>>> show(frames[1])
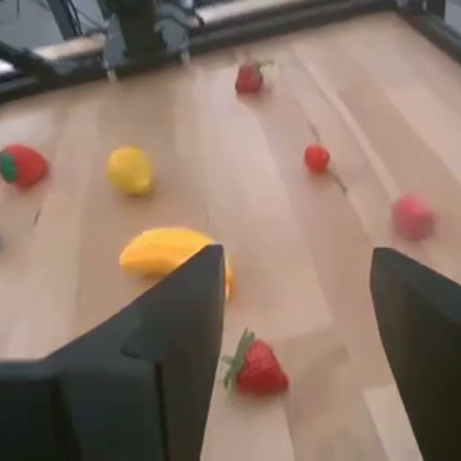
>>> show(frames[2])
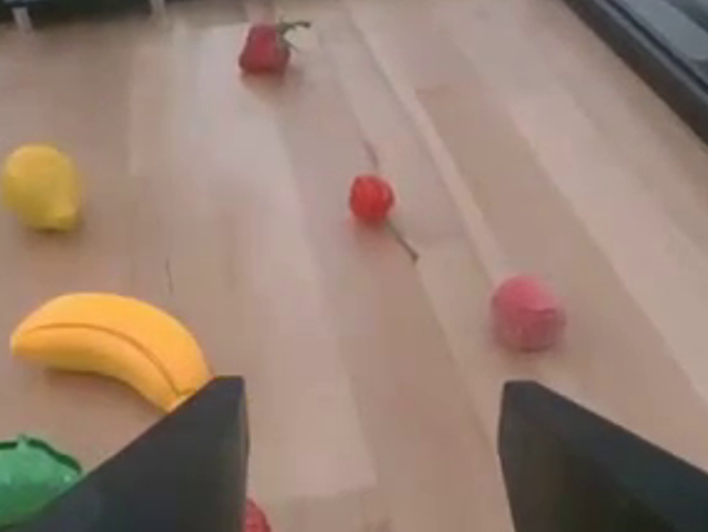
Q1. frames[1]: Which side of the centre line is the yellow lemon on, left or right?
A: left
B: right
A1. A

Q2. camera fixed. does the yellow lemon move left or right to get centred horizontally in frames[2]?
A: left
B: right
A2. B

